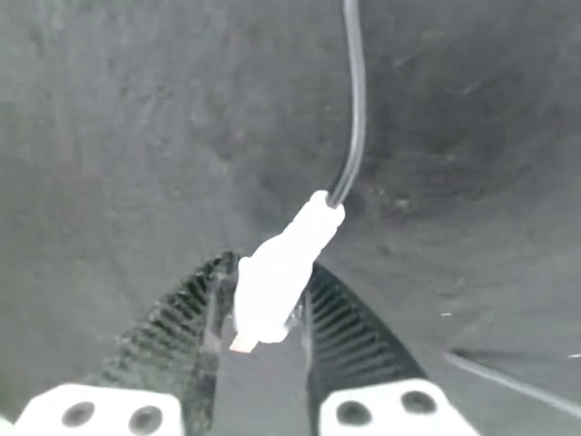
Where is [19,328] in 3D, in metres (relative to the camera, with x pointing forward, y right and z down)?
(0.163, -0.105, 0.046)

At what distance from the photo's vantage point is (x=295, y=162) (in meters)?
0.11

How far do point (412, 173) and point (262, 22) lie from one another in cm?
5.8

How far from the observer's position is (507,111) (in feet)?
0.34

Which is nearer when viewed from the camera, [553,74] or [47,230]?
[553,74]

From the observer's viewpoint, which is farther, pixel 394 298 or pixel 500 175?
pixel 394 298

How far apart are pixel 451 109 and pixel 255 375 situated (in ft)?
0.47

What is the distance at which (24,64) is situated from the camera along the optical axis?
0.318 ft

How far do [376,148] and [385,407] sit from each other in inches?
2.55

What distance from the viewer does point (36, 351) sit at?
0.17 meters

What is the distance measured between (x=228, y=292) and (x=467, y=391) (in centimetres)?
15.0

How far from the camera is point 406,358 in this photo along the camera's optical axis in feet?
0.29

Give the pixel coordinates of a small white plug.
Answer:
(288,246)

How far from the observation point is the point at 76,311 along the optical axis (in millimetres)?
157

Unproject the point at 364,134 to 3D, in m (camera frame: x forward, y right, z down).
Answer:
(0.109, 0.021, -0.020)

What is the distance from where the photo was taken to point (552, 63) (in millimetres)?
97

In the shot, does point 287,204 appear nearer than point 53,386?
Yes

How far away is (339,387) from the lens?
0.263ft
